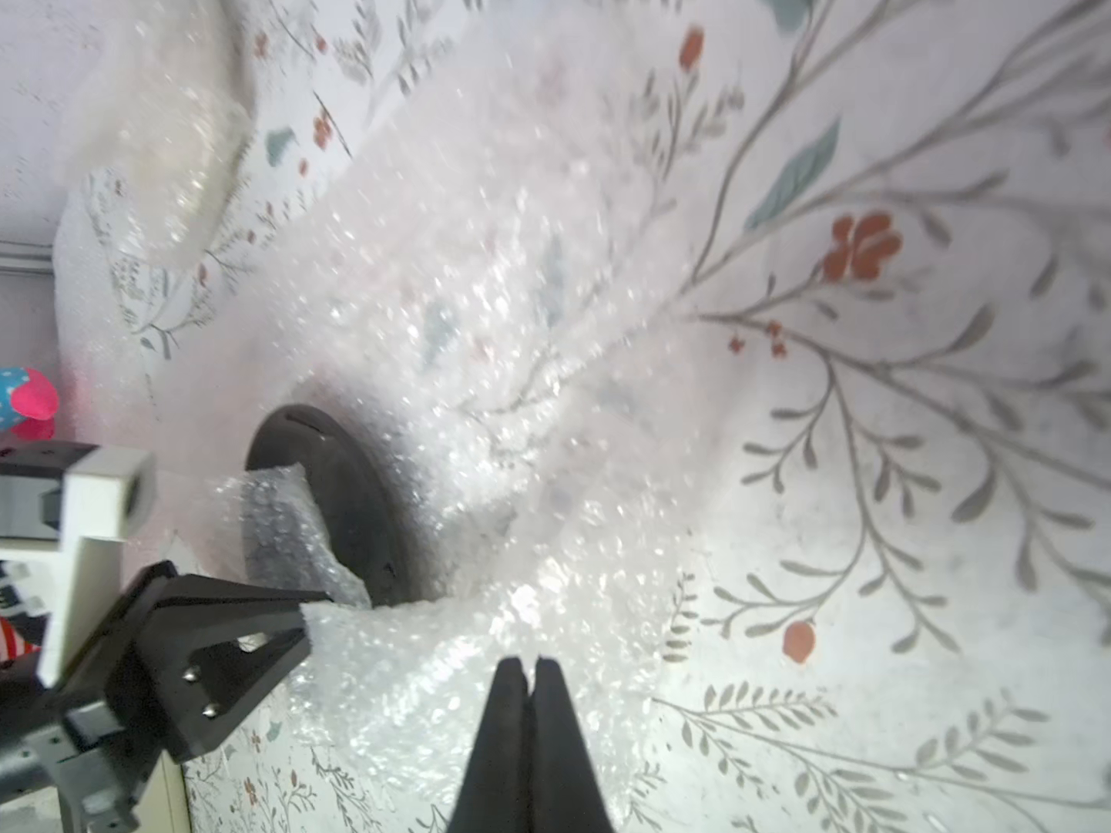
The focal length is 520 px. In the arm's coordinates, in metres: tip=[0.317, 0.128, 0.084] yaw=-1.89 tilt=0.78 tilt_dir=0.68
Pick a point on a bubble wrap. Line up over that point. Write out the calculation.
Bubble wrap: pixel (454, 308)
Where the gripper would land: (696, 566)
Offset right in the image ≈ -0.101 m
Offset up in the image ≈ 0.076 m
Image right, in the arm's axes = (cos(yaw), sin(yaw)) = (cos(-1.89), sin(-1.89)) = (-0.314, -0.949)
Image up, in the arm's axes = (-sin(yaw), cos(yaw)) = (0.949, -0.314)
Move = offset right × image right + offset up × image up = -0.101 × (-0.314, -0.949) + 0.076 × (0.949, -0.314) = (0.104, 0.072) m
Goal = tip + move = (0.317, 0.128) + (0.104, 0.072) = (0.421, 0.200) m
Length of the move = √(0.104² + 0.072²) = 0.126 m
Lined up already (within 0.02 m)? 0.126 ≥ 0.02, so no
